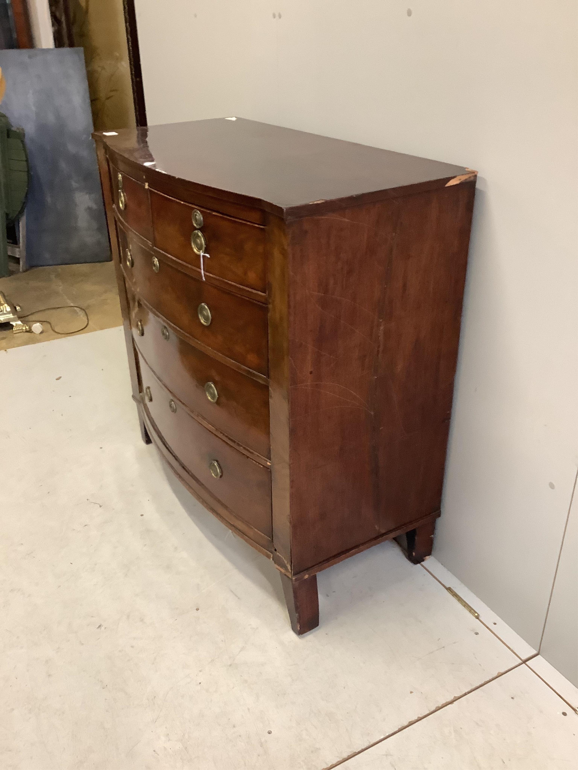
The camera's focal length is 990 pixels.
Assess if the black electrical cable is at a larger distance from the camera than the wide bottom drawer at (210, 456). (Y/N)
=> Y
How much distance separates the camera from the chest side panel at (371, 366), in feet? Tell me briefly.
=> Approximately 7.4ft.
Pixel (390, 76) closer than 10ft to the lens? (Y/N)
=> Y
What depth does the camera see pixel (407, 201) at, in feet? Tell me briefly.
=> Approximately 7.0ft.
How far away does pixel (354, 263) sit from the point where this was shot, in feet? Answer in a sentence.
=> It's about 7.0ft away.
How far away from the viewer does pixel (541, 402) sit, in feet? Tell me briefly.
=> Estimated at 7.4ft.
